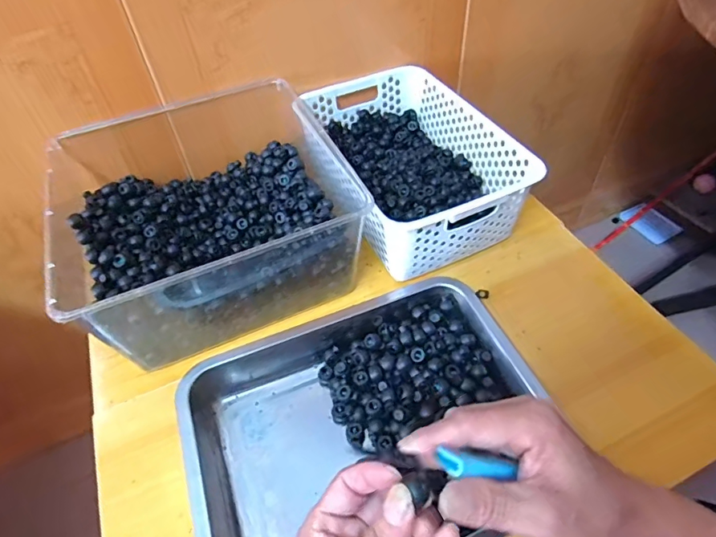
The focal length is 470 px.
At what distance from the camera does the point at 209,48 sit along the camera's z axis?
56.3cm

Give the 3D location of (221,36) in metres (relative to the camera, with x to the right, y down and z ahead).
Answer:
(-0.164, -0.281, 0.561)

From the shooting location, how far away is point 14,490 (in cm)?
91.9

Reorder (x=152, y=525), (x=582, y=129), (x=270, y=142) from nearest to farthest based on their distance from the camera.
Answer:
(x=152, y=525), (x=270, y=142), (x=582, y=129)

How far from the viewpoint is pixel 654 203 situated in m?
1.28

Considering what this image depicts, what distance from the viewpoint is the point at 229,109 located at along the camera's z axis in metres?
0.62

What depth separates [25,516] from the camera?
922 millimetres

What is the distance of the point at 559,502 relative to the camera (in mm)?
258

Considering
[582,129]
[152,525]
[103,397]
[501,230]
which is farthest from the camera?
[582,129]

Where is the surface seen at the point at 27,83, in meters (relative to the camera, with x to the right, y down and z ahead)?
(-0.365, -0.205, 0.519)

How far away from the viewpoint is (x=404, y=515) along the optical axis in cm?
25.8

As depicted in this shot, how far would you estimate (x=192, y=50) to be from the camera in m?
0.56

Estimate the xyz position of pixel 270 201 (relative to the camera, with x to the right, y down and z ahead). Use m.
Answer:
(-0.112, -0.088, 0.605)

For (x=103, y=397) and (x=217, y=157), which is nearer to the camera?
(x=103, y=397)

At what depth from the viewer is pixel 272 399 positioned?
48.3 cm

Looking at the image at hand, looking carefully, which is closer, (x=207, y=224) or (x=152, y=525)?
(x=152, y=525)

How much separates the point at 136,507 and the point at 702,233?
1.43 m

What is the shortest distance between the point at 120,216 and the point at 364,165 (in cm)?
31.8

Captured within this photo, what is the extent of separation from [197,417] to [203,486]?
67 millimetres

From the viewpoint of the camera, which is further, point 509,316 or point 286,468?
point 509,316

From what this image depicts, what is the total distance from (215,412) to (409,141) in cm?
45.8

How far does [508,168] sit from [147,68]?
1.477ft

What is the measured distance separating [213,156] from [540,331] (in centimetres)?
48.5
